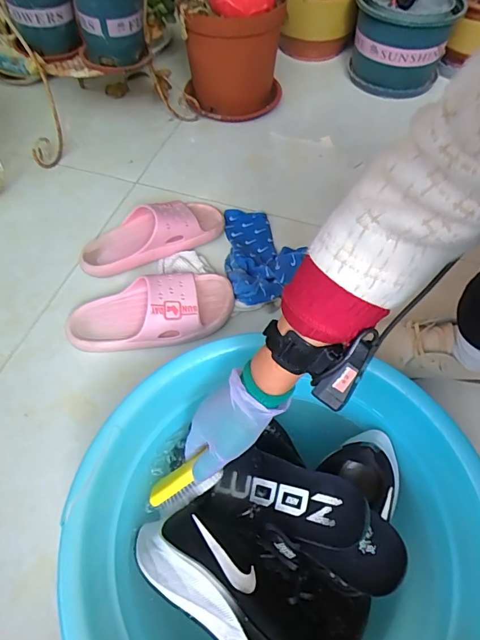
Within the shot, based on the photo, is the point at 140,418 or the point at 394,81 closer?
the point at 140,418

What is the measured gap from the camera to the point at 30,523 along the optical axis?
508 mm

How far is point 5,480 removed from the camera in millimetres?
535

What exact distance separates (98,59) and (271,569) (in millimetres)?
830

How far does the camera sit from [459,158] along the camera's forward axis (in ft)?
0.824

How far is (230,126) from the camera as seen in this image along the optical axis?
0.957 meters

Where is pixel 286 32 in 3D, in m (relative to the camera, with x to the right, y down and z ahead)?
(0.115, -0.705, 1.030)

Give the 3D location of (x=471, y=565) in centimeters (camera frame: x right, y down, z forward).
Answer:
(21.5, 22.7, 38.9)

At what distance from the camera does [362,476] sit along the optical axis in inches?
18.63

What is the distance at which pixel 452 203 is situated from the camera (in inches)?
10.87

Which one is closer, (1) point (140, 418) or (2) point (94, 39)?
(1) point (140, 418)

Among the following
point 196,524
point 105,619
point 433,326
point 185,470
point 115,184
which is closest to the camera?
point 105,619

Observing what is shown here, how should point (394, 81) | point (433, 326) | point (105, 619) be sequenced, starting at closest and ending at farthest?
point (105, 619) < point (433, 326) < point (394, 81)

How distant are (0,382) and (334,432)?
0.469m

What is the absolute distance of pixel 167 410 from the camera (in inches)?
19.17

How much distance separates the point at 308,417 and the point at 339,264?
25.3 cm

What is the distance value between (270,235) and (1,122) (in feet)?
2.361

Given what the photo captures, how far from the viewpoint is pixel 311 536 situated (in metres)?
0.404

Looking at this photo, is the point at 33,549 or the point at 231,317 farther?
the point at 231,317

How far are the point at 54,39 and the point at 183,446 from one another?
741 mm

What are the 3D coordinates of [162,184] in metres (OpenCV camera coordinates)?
(-0.156, -0.272, 0.847)

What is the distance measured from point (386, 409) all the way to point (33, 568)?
44.9 centimetres

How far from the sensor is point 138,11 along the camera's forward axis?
2.348 ft
